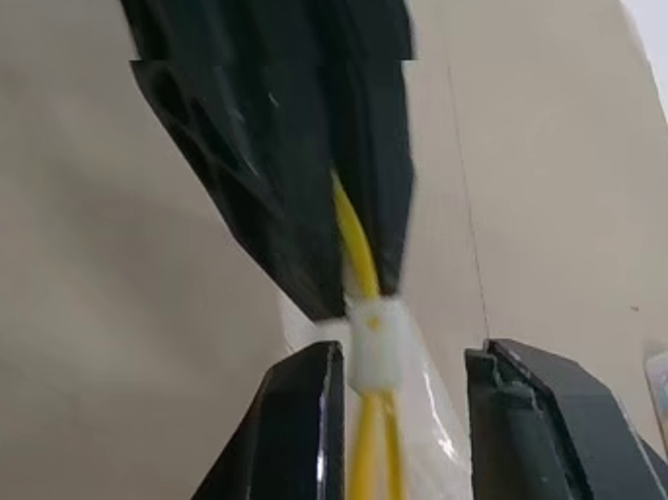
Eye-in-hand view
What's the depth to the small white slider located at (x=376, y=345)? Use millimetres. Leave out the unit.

105

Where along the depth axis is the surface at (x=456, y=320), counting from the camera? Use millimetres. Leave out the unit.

321

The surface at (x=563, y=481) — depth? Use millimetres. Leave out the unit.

65

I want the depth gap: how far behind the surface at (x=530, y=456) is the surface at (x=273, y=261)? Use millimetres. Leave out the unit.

49

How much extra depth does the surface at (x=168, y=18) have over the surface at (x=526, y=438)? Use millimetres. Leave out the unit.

28

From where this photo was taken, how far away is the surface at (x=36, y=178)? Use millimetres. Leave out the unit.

187

